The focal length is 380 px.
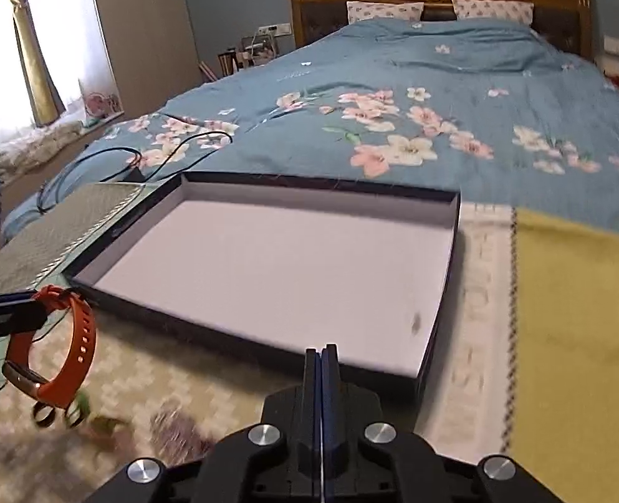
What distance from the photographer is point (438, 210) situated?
0.312m

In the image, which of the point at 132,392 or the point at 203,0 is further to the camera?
the point at 203,0

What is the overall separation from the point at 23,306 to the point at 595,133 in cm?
104.3

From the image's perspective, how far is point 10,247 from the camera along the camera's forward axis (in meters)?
0.413

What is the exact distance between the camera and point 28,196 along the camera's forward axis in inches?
68.60

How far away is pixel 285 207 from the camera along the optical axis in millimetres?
371

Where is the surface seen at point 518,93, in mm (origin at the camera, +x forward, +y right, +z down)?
(944, 614, -476)

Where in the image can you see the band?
[64, 351]

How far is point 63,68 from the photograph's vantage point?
204.9cm

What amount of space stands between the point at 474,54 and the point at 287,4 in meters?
1.435

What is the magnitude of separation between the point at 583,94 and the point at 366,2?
1.441m

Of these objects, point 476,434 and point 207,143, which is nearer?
point 476,434

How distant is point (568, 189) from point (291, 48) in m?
2.342

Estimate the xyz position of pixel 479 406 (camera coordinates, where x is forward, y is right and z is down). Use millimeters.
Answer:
(181, 92, 83)

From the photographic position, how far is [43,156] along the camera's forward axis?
178.5 cm

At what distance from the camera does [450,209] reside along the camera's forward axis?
0.307 metres

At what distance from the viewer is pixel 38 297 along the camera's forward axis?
0.177 meters

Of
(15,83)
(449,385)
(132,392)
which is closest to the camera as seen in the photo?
(449,385)
